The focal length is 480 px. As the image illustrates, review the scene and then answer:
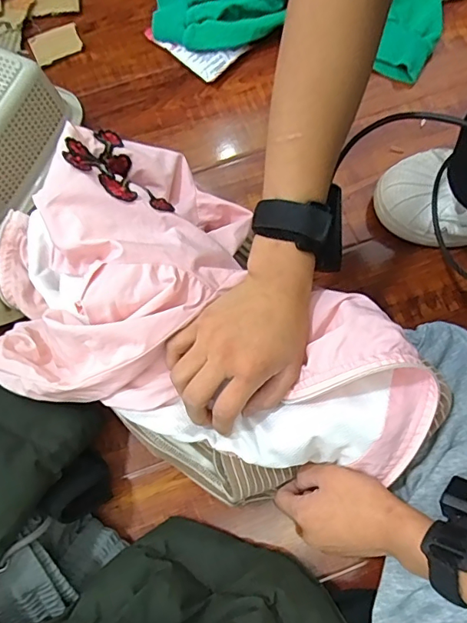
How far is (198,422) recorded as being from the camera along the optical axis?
0.381 m

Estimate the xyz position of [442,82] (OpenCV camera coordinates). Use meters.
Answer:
(0.251, -0.267, 0.609)

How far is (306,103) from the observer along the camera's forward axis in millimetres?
341

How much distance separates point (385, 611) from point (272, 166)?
0.354 metres

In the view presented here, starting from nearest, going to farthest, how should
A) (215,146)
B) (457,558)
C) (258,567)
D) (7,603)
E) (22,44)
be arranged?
(457,558) < (7,603) < (258,567) < (215,146) < (22,44)

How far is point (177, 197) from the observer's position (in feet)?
1.568

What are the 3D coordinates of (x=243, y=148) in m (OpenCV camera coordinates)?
(0.013, -0.182, 0.585)

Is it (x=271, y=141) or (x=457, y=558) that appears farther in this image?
(x=271, y=141)

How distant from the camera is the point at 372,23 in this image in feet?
1.077

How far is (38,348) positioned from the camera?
0.441 m

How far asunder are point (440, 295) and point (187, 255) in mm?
280

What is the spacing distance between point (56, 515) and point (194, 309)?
0.198 meters

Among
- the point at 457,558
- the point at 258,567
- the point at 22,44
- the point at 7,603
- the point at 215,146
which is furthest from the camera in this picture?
the point at 22,44

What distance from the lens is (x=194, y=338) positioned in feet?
1.238

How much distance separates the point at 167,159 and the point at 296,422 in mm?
271

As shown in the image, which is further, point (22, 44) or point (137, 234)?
point (22, 44)

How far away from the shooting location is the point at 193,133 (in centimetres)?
59.3

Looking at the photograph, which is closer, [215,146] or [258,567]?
[258,567]

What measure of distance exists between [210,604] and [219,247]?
0.292 meters

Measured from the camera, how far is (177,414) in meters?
0.391

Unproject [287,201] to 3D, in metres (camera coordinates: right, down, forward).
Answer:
(0.040, -0.075, 0.357)

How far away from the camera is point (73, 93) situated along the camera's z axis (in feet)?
2.025

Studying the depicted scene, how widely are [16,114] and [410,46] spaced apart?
0.448m
